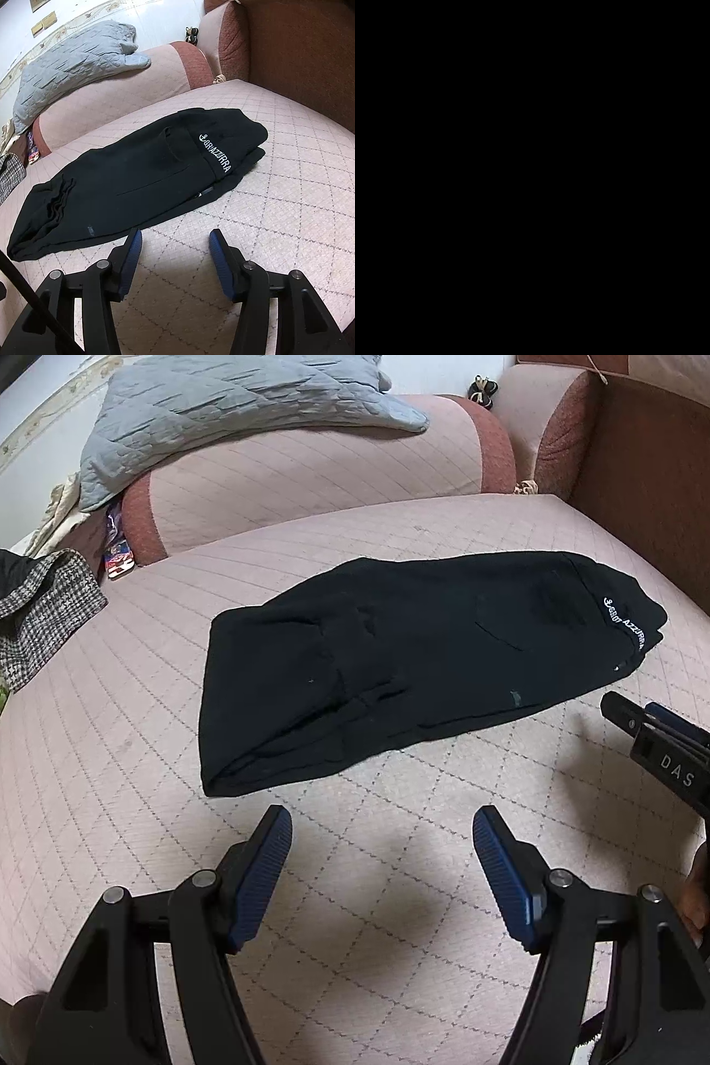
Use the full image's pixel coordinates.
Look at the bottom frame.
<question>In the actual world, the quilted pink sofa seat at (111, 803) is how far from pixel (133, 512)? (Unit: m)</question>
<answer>0.565</answer>
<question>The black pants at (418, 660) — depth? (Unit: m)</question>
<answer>0.235</answer>
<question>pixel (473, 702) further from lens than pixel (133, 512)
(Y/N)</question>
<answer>N</answer>
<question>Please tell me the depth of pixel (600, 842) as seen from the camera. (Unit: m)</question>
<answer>0.149</answer>
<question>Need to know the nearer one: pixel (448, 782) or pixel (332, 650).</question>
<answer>pixel (448, 782)</answer>
